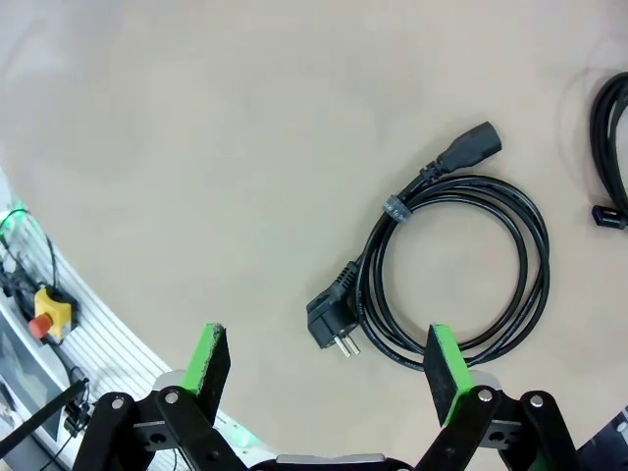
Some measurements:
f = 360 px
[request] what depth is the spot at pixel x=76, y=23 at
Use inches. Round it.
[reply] ~11 in
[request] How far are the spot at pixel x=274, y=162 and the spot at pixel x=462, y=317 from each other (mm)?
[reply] ~194 mm
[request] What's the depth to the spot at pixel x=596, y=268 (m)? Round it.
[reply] ~0.23 m
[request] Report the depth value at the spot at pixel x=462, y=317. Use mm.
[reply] ~266 mm
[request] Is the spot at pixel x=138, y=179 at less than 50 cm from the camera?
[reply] yes
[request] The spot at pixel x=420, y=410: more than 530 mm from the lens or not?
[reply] no
